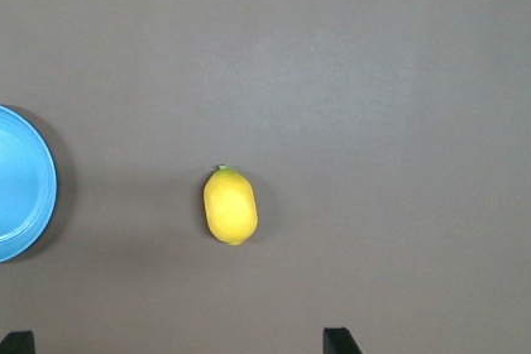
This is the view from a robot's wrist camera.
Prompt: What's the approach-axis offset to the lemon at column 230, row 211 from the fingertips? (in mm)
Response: About 374 mm.

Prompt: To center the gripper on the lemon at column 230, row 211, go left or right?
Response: Right.

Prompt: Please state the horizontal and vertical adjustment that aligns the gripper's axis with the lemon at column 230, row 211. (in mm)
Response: 34 mm right / 43 mm down.

